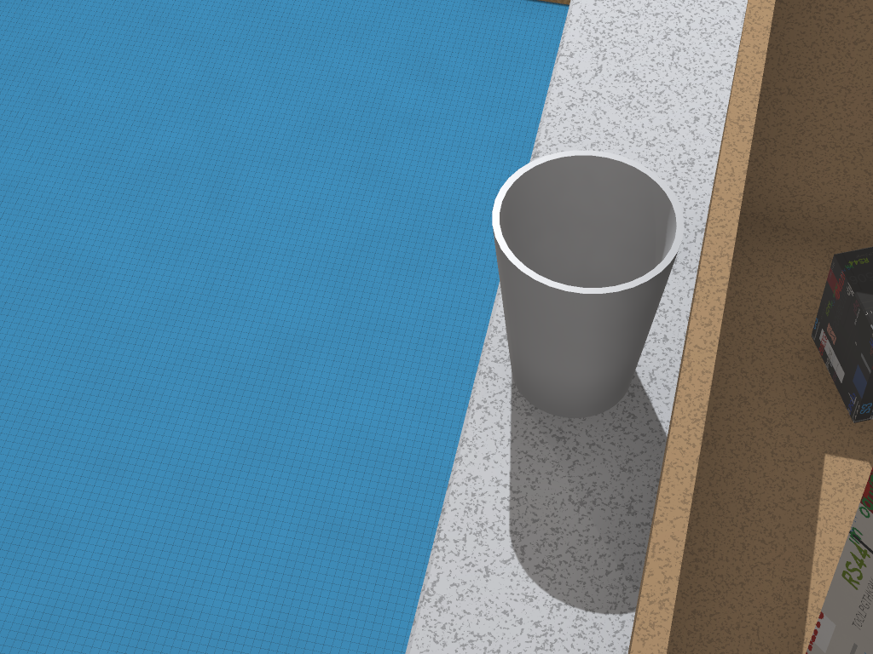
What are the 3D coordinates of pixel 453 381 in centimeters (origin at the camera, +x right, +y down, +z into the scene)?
(1.9, 5.9, 192.7)

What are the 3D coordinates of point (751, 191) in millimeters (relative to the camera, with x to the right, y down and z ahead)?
(147, -64, 824)

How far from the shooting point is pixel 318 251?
204.1 centimetres

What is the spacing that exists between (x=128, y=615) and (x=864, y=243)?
1096 mm

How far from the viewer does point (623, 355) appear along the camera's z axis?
74.1 cm

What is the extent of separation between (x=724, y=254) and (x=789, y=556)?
175mm

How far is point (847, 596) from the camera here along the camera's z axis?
0.61 m

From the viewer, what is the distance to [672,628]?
0.71 metres

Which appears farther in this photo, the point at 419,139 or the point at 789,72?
the point at 419,139

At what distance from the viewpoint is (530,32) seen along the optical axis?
227.0 cm

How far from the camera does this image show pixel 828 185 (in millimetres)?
810

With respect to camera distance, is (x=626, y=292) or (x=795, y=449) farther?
(x=795, y=449)

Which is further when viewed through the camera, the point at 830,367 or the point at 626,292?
the point at 830,367

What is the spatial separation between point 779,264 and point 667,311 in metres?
0.06

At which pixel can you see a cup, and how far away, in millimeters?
(582, 245), 772 millimeters

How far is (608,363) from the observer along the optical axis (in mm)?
740

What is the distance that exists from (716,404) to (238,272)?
51.00 inches

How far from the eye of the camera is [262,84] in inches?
86.98
